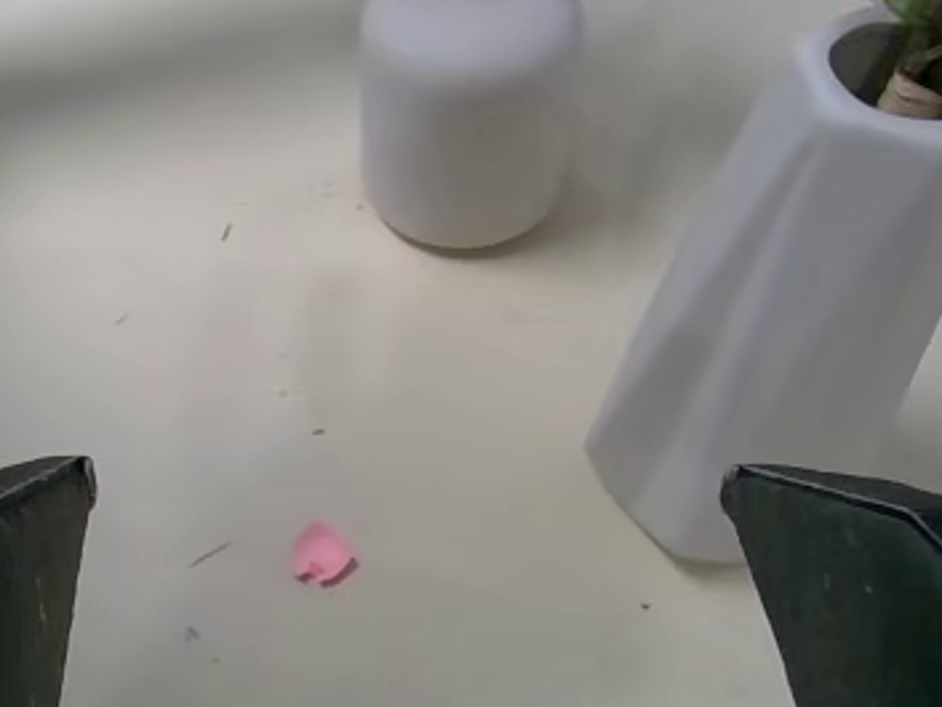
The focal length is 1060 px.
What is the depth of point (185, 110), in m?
0.42
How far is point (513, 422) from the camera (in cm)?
32.9
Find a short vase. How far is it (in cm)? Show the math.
Position in the image: (473, 94)
Edge pixels: (361, 90), (569, 99)
Size in the image = √((569 − 361)² + (99 − 90)²) = 208 px
Real size ≈ 6.6 cm
Distance from the camera = focal length × real size ÷ size in the image = 1060 × 6.6 ÷ 208 = 33.6 cm
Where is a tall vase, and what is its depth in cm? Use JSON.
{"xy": [804, 297], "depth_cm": 22.4}
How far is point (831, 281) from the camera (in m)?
0.22
